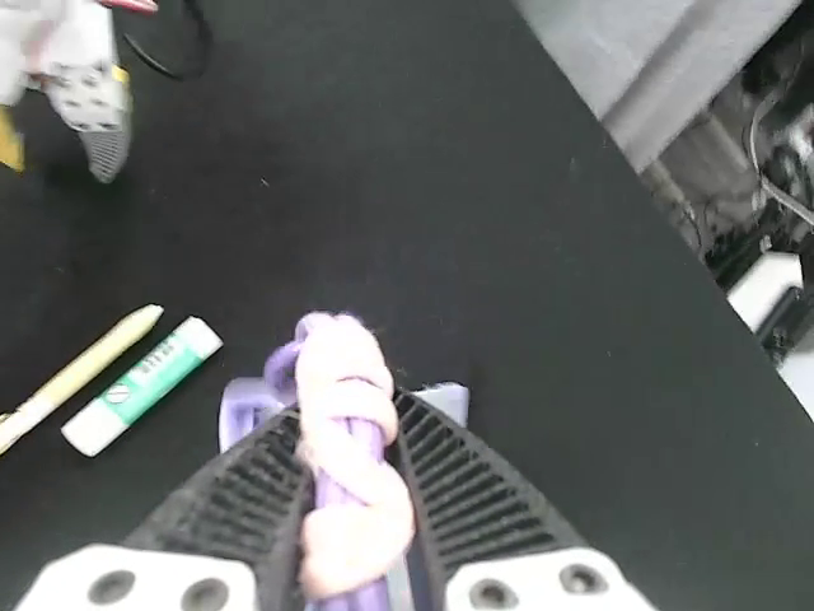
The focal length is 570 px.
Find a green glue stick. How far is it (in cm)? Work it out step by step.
Location: (193, 343)
Endpoints: (129, 372), (155, 403)
Apparent size = √((155 - 129)² + (403 - 372)²) = 40 px
True size ≈ 2.0 cm
Depth = focal length · true size / apparent size = 570 · 2.0 / 40 = 28.5 cm
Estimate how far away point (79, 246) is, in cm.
30.1
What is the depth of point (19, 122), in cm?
30.2
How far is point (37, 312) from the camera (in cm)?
29.1
